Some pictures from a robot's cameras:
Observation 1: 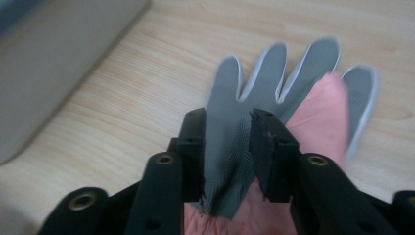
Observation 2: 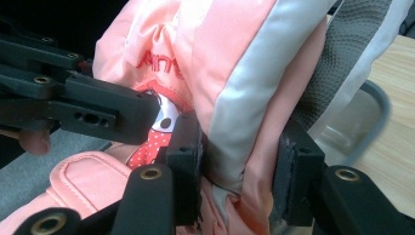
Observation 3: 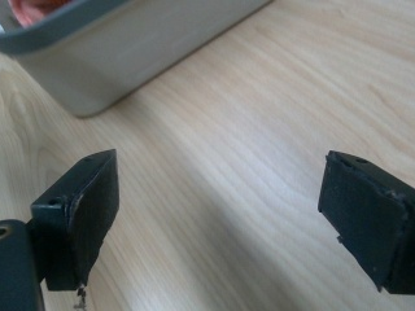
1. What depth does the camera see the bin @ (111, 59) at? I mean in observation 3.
About 8.3 in.
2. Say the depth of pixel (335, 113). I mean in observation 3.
About 7.9 in.
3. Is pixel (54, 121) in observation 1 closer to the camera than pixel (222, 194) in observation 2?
No.
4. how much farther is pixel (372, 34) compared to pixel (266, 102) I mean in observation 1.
About 1.5 in.
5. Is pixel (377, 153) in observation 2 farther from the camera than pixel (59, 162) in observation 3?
Yes.
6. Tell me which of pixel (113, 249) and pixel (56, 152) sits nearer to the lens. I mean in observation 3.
Pixel (113, 249).
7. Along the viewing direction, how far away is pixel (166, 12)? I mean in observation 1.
About 9.8 in.
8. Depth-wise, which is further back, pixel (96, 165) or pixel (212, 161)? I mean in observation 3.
Pixel (212, 161).
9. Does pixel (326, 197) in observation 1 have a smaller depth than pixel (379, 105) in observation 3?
Yes.
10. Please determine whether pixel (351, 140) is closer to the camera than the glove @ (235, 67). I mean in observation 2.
No.
